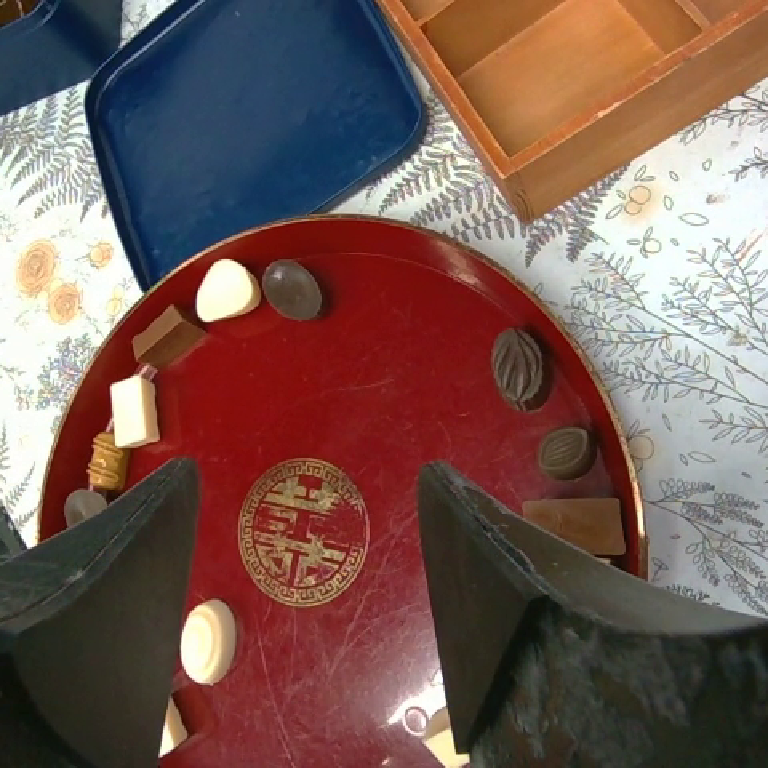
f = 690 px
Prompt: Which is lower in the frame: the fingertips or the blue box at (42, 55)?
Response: the fingertips

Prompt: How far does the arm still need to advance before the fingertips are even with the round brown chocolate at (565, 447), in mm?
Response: 78

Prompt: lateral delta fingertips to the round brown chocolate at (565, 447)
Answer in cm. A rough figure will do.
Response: 10 to the right

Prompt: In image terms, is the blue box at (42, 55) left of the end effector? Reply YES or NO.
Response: YES

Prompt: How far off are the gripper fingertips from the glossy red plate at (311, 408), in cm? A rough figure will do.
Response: 19

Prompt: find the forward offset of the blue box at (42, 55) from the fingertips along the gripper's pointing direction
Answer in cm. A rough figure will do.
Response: 37

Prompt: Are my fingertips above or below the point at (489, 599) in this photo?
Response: above

